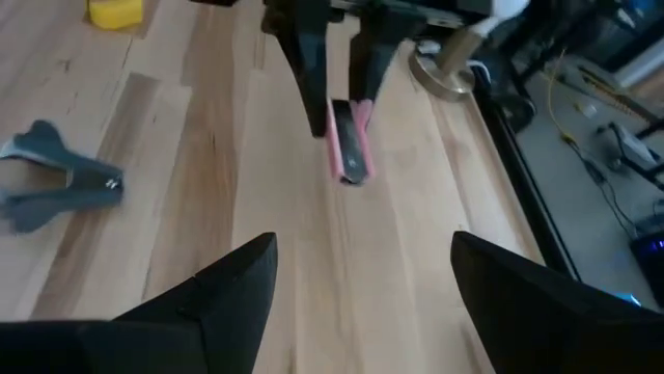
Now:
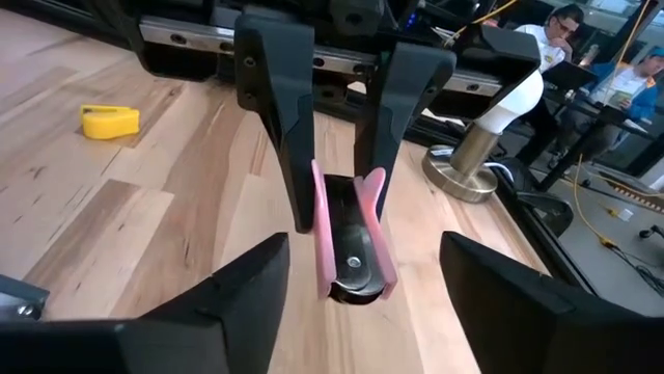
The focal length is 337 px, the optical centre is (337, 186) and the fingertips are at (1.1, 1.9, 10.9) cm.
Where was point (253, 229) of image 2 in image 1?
[264, 119]
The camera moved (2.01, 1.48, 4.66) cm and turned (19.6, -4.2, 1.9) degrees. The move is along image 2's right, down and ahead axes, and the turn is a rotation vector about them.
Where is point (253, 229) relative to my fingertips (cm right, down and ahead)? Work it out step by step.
Match in image 1: (264, 119)
Lens distortion: small
Corrected for the turn = (264, 119) rotated by (-19.6, 4.2, -1.9) degrees = (290, 238)
Parallax in x = 290 - 253 = 37 px
Pixels from centre = 290 - 337 = -47 px
Depth = (focal length * move right - pixels from centre * move ahead) / parallax = (337 * 2.01 - (-47) * 4.66) / 37 = (677.37 - (-219.02)) / 37 = 896.39 / 37 = 24.2 cm
Right of the camera = (x - centre x) * depth / focal length = (253 - 337) * 24.2 / 337 = -6.0 cm
Down from the camera = (y - centre y) * depth / focal length = (229 - 186) * 24.2 / 337 = 3.1 cm
From the fingertips = (right, down, depth) - fingertips = (-6.0, 3.1, 24.2) - (1.1, 1.9, 10.9) = (-7.1, 1.2, 13.3) cm
Between the fingers? no
